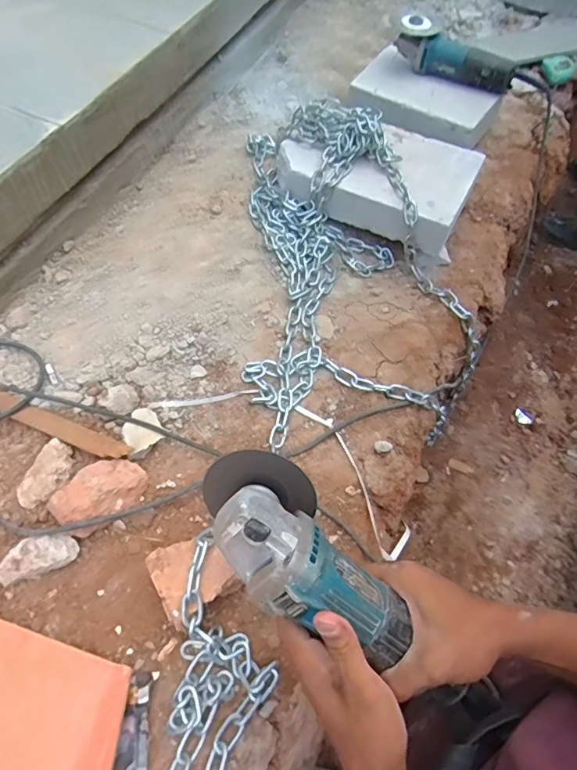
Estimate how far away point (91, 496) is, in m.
0.574
